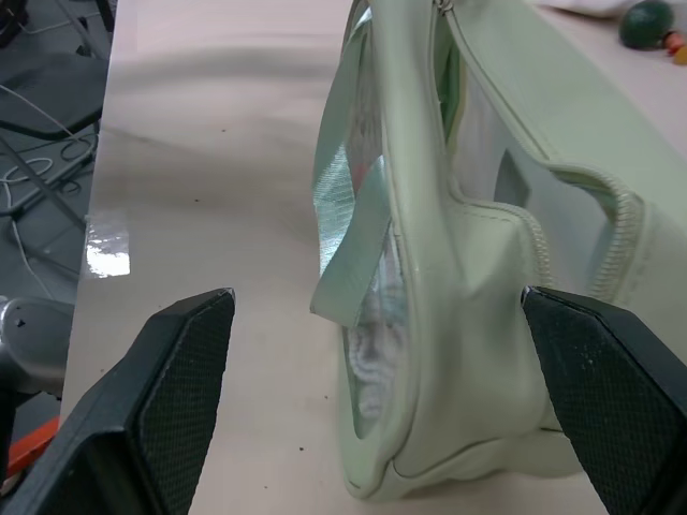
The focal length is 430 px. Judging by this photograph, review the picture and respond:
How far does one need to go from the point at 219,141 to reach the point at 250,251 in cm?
13.6

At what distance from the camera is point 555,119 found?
12.2 cm

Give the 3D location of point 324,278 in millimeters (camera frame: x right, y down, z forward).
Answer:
(-6, 8, 169)

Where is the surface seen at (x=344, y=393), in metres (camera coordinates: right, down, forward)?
(0.002, 0.071, 0.222)

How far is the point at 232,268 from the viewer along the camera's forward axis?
0.276 m

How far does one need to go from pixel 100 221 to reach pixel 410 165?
273mm

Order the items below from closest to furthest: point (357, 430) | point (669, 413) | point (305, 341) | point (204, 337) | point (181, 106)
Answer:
point (669, 413)
point (204, 337)
point (357, 430)
point (305, 341)
point (181, 106)

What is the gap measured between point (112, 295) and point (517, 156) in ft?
0.794

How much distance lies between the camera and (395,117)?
0.385ft

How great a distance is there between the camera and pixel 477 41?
15.2cm

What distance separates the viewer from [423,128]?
0.372 feet

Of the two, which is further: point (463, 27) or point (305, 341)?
point (305, 341)

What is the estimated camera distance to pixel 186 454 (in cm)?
6.9

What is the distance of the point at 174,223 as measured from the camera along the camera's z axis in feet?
0.991

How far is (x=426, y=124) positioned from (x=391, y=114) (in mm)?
11

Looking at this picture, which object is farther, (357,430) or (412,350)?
(357,430)

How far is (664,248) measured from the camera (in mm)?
92

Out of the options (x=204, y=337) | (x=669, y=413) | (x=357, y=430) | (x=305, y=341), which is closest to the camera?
(x=669, y=413)

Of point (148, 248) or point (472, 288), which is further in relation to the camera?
point (148, 248)

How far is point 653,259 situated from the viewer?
0.092 m

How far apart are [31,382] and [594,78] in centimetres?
48.7

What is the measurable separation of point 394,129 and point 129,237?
242 mm

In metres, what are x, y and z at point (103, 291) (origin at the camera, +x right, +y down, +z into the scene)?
(-0.148, 0.021, 0.263)
